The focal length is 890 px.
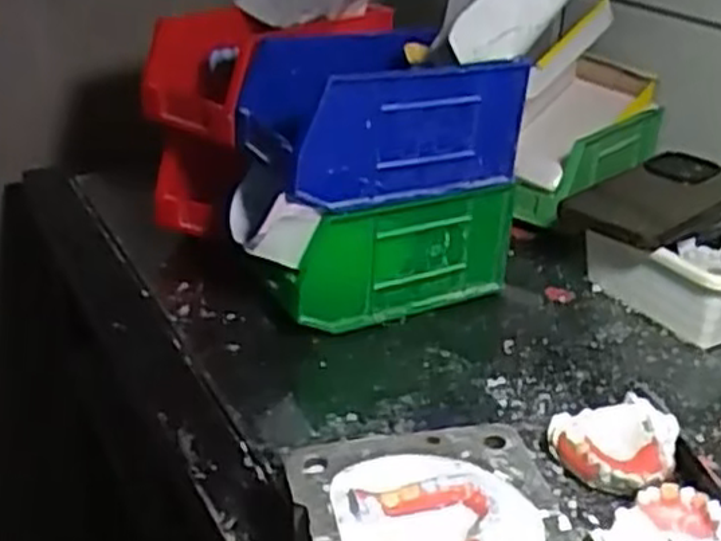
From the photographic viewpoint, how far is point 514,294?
633 millimetres

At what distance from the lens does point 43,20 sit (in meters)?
0.870

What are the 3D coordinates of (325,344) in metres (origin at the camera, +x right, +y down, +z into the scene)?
(-0.022, 0.047, 0.570)

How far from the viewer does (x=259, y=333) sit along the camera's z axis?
580mm

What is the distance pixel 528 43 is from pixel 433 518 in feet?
0.985

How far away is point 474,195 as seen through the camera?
580mm

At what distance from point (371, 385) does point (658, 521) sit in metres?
0.181

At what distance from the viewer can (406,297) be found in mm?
596

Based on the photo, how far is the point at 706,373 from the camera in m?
0.556

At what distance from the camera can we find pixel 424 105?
53.1 cm

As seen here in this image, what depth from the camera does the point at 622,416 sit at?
0.478 m

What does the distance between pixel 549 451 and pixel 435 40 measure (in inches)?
11.47

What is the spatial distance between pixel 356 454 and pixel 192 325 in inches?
8.08

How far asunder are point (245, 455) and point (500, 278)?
0.238 metres

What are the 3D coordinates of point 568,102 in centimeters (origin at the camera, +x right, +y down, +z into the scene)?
(18.3, -14.8, 77.4)

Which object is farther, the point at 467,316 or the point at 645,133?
the point at 645,133

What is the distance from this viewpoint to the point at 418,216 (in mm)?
570

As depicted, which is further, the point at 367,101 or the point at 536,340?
the point at 536,340

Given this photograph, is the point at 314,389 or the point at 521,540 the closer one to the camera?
the point at 521,540

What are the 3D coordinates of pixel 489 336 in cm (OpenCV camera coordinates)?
(8.5, 4.3, 58.8)

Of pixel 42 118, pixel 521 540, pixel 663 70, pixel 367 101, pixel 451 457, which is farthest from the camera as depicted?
pixel 42 118

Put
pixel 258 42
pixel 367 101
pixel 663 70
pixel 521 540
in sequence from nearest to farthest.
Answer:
pixel 521 540
pixel 367 101
pixel 258 42
pixel 663 70

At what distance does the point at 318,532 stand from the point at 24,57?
723 mm
